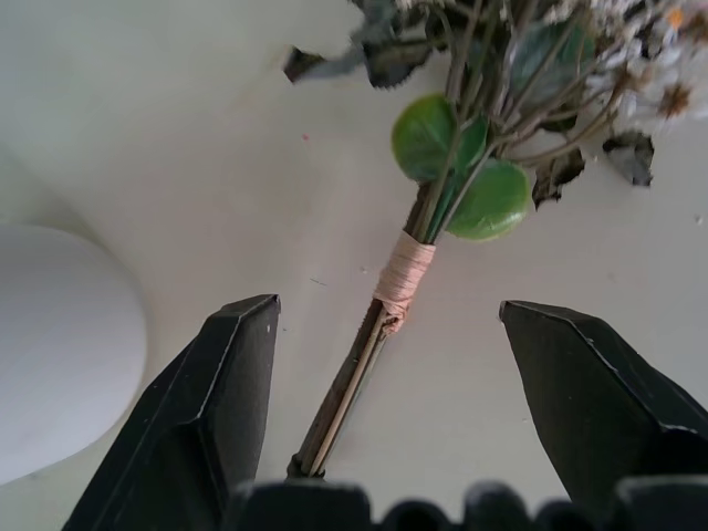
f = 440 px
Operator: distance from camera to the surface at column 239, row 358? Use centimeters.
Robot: 7.1
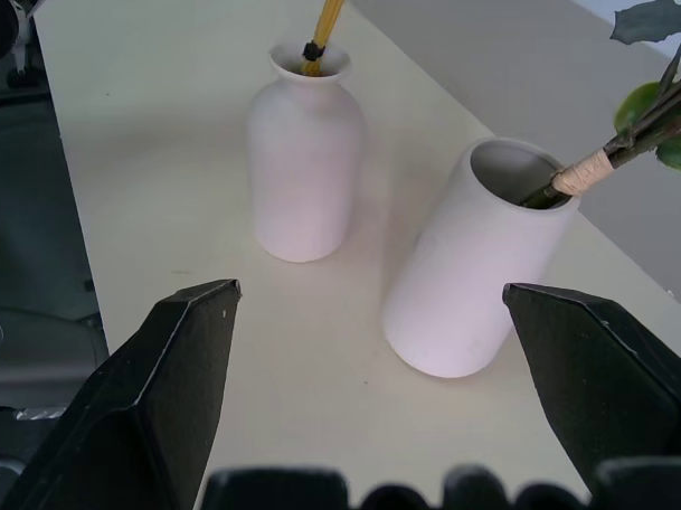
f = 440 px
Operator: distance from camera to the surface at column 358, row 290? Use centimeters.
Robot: 33.8
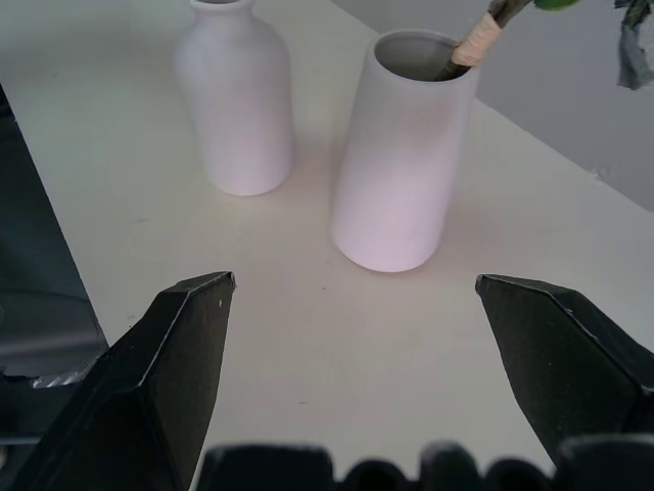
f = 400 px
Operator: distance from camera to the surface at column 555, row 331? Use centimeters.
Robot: 7.4
